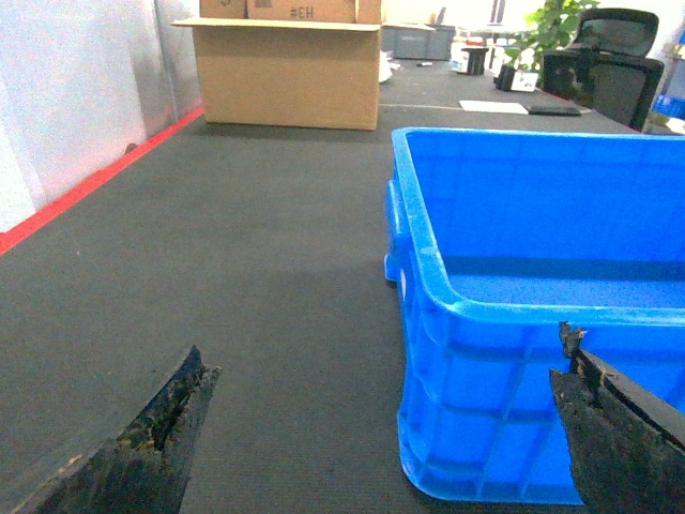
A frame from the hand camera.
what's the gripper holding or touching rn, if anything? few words not holding anything
how far away is point [436, 427] from the camera in this shot
Use inches. Number only. 10.3
The spot located at [246, 268] is how far from the camera? Use inches. Number only. 21.3
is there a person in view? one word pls No
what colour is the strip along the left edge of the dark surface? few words red
farther from camera: point [122, 105] than point [526, 395]? (Y/N) Y
